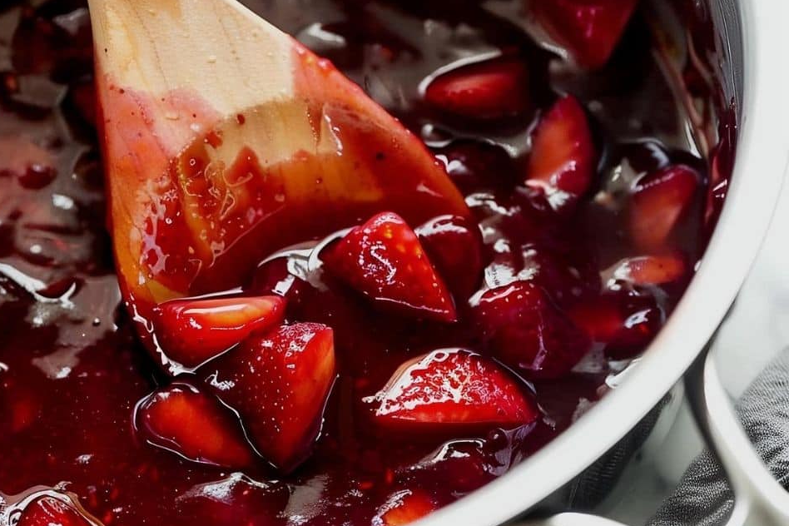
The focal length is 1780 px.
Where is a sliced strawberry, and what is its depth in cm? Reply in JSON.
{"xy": [453, 394], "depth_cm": 30.6}
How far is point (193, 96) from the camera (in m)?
0.326
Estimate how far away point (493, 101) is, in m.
0.352
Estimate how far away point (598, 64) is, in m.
0.356
